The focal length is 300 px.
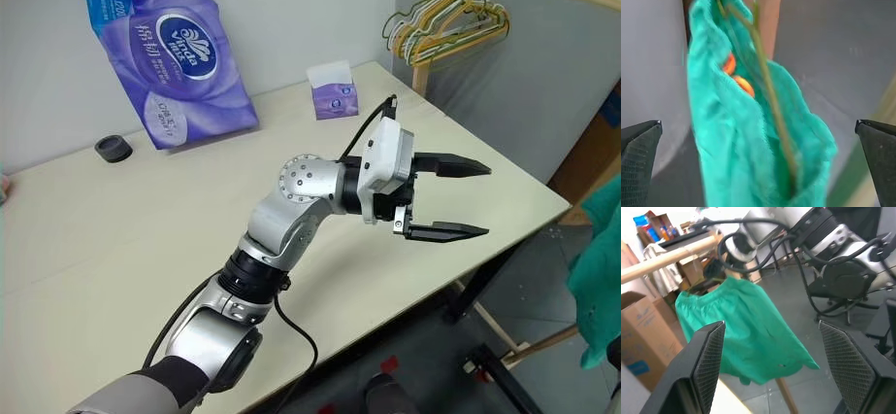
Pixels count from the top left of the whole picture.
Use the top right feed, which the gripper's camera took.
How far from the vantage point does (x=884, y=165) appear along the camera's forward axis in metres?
0.10

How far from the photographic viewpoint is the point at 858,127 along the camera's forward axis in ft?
0.37

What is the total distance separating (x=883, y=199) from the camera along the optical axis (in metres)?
0.10

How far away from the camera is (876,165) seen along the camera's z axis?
10.1 cm

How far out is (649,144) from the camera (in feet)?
0.31

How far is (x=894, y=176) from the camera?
8.9cm

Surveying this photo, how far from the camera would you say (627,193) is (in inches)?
2.89

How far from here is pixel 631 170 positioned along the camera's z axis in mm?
77

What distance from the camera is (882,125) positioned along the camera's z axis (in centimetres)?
10.2
